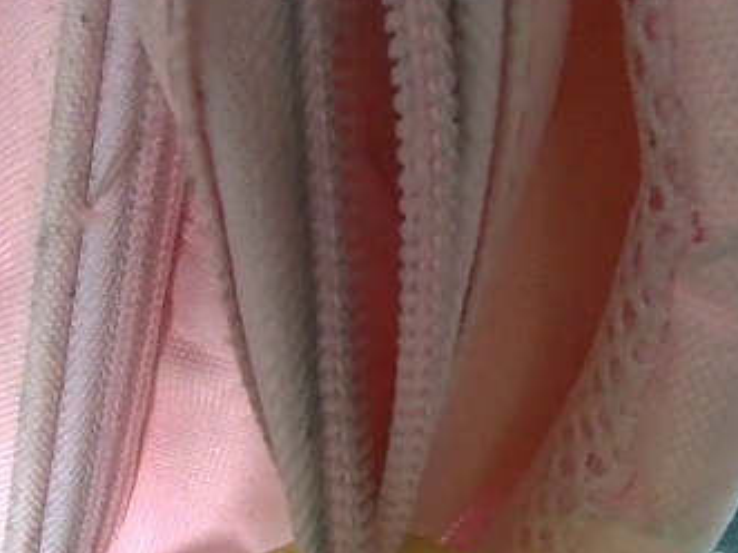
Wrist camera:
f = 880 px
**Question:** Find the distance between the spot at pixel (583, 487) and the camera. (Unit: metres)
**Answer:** 0.083

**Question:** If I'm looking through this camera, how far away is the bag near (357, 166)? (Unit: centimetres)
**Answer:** 7.1

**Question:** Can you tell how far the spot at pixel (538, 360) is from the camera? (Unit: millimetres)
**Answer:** 90

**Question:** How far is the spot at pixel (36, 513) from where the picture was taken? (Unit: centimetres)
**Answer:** 10.9

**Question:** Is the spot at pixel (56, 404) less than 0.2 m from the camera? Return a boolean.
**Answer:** True

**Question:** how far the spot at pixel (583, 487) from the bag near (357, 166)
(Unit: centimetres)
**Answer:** 3.7

